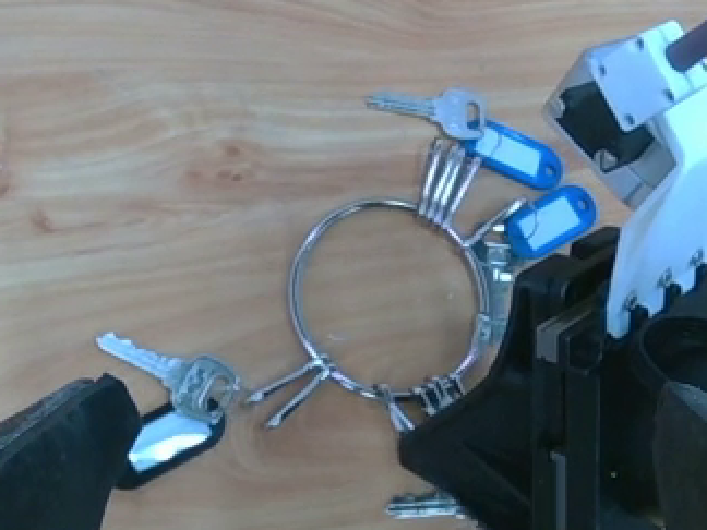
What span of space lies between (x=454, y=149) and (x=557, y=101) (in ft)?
0.533

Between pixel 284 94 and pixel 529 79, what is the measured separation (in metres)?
0.116

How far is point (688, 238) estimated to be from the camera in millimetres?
258

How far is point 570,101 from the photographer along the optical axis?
0.244m

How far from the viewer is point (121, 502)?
1.084ft

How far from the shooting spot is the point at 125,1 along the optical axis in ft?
1.269

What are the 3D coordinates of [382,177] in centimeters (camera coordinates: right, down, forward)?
(1.3, -3.6, 39.6)

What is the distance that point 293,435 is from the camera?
35.4 centimetres

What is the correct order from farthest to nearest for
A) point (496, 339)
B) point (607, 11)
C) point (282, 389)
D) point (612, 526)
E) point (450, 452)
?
point (607, 11), point (496, 339), point (282, 389), point (450, 452), point (612, 526)

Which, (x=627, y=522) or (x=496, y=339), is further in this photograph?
(x=496, y=339)

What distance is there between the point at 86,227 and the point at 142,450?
86mm

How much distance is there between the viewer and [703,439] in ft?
0.404

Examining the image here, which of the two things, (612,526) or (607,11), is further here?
(607,11)

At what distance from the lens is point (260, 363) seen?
14.14 inches

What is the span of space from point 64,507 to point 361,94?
300mm

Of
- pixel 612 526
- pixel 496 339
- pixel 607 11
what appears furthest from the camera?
pixel 607 11

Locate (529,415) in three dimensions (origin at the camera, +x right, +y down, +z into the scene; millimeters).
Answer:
(56, 48, 296)

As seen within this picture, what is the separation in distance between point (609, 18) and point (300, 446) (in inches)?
10.14

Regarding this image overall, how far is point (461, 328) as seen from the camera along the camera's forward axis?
1.266ft

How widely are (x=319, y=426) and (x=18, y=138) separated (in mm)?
156

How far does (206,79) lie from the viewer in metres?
0.387

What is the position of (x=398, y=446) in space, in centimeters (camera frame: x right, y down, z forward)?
(1.7, 6.9, 35.5)

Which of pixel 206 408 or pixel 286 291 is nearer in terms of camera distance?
pixel 206 408
